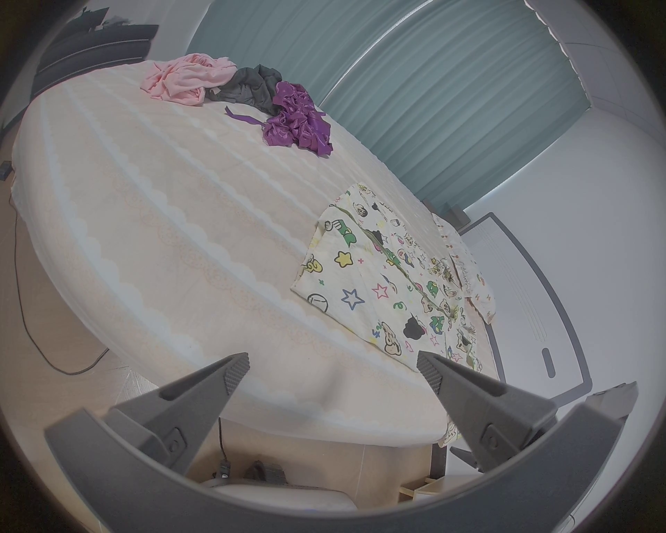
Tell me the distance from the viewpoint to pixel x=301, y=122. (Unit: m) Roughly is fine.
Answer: About 0.37 m
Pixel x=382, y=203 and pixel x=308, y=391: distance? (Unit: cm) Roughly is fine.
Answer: About 51 cm
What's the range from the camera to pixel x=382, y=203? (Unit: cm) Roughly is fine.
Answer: About 51 cm
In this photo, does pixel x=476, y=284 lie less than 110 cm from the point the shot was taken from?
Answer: Yes
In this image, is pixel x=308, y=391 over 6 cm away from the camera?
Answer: Yes
